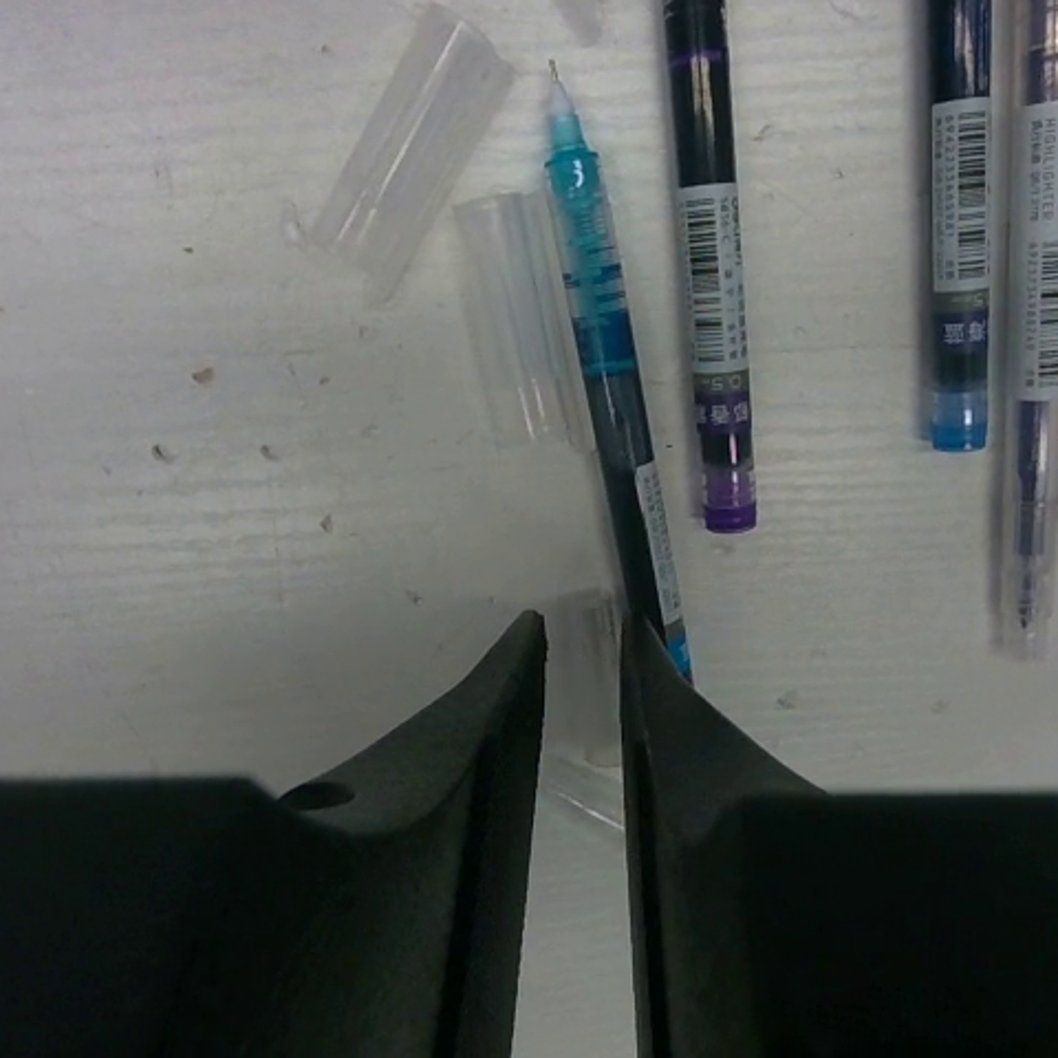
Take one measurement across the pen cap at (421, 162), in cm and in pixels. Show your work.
Real span ≈ 1.6 cm
Edges: (363, 132), (456, 180)
Apparent span = √((456 - 363)² + (180 - 132)²) = 105 px
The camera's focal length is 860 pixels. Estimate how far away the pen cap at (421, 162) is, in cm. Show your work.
Distance from the camera = focal length · real span / apparent span = 860 · 1.6 / 105 = 13.1 cm
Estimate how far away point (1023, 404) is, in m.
0.153
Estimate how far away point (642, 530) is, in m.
0.151
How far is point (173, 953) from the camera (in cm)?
3.1
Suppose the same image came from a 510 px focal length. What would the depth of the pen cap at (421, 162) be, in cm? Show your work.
Distance from the camera = focal length · real span / apparent span = 510 · 1.6 / 105 = 7.8 cm
